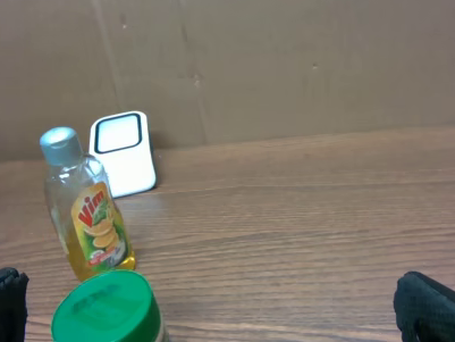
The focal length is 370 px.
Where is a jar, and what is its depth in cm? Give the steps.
Position in the image: (108, 326)
Endpoints: (53, 315), (160, 315)
Size in the image = 160 - 53 = 107 px
Actual size ~ 6.9 cm
Distance = focal length * actual size / size in the image = 370 * 6.9 / 107 = 23.9 cm
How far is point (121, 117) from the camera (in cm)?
58.8
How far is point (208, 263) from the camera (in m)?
0.381
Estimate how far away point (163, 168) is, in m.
0.601
